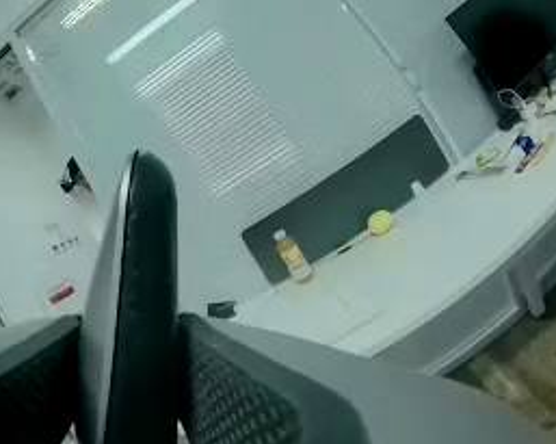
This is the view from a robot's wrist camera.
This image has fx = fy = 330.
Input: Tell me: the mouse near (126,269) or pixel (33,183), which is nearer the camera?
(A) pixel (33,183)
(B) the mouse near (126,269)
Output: B
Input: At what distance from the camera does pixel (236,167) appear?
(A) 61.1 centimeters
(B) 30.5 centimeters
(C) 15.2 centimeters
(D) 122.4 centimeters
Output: D
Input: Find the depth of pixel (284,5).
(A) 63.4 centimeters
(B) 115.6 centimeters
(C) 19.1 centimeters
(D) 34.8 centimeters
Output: B
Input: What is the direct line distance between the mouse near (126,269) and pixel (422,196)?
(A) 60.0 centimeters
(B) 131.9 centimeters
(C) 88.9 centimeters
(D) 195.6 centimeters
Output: B
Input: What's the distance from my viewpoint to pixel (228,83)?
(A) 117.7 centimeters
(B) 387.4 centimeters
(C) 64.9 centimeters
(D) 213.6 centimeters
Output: A
